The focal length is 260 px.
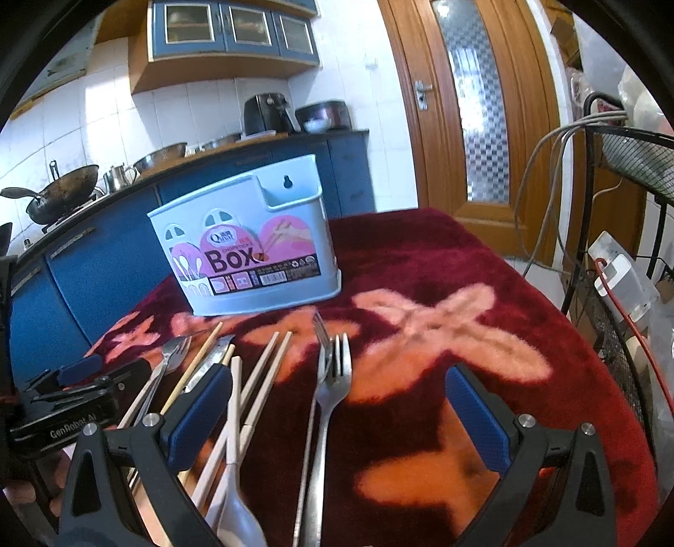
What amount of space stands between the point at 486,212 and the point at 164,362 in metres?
1.557

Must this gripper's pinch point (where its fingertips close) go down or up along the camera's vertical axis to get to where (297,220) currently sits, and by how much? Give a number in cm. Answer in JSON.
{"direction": "up", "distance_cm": 10.2}

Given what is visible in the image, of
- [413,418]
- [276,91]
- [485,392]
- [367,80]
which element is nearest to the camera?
[485,392]

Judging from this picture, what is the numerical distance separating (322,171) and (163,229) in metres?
1.047

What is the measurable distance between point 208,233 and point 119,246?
53.7cm

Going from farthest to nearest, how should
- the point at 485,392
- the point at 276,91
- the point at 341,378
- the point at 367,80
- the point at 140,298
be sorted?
1. the point at 276,91
2. the point at 367,80
3. the point at 140,298
4. the point at 341,378
5. the point at 485,392

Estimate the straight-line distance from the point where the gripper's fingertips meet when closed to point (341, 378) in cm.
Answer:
4.0

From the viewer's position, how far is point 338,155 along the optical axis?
3.977 ft

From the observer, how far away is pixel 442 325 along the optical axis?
0.626 ft

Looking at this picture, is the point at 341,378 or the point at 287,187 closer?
the point at 341,378

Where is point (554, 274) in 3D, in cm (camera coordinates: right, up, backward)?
(122.9, 10.5, -108.0)

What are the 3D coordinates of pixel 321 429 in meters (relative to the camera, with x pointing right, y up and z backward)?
(-0.010, -0.078, -0.133)

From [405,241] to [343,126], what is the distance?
1.258 metres

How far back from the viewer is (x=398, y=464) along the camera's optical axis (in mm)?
106

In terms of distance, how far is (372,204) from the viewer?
1585 mm

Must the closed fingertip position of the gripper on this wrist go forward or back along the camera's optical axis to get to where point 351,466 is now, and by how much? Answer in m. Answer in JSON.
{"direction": "back", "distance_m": 0.019}

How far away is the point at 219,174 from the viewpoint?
71.4cm

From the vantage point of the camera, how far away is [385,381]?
15.4 cm

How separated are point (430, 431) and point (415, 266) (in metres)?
0.206

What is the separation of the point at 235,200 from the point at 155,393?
0.610 ft

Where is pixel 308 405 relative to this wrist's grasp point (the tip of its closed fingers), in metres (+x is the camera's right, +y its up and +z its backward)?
(-0.019, -0.034, -0.020)

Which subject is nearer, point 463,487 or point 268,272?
point 463,487

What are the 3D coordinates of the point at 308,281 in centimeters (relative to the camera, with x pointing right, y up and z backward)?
(-2.9, 1.2, -26.1)

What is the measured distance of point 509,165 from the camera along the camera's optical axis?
103.8cm

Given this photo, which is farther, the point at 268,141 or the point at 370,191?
the point at 370,191

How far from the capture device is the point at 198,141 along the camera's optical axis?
103.1 cm

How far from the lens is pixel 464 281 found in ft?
0.804
